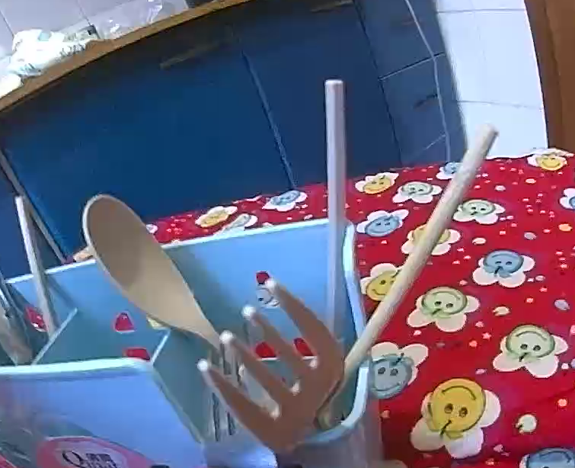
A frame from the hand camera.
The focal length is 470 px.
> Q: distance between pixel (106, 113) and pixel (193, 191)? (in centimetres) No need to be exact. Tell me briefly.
Straight line: 21 cm.
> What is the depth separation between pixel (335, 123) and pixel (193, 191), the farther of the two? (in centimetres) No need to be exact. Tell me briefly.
By about 68 cm.
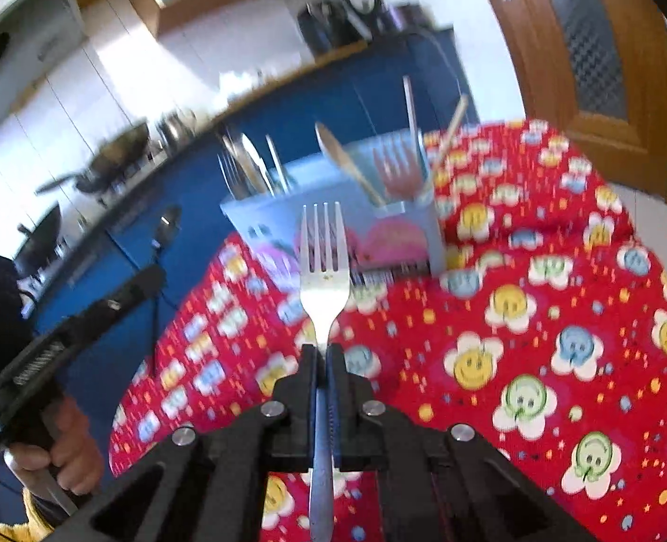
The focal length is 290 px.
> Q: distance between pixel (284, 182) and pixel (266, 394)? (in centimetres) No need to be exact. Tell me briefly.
Straight line: 21 cm.
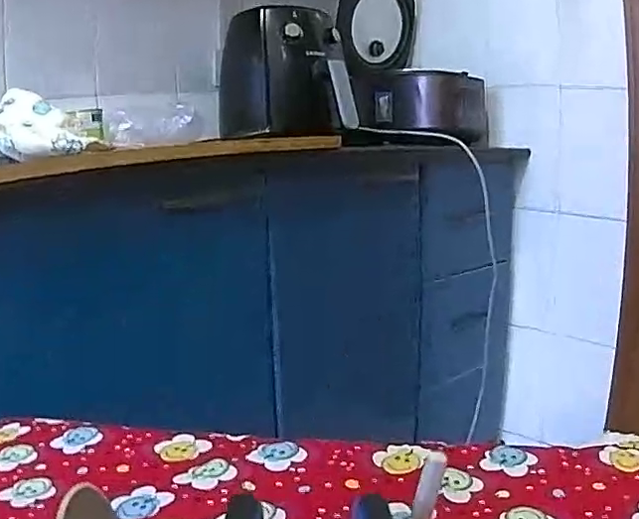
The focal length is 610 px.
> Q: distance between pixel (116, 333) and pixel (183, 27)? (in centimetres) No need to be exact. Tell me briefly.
Straight line: 86 cm.
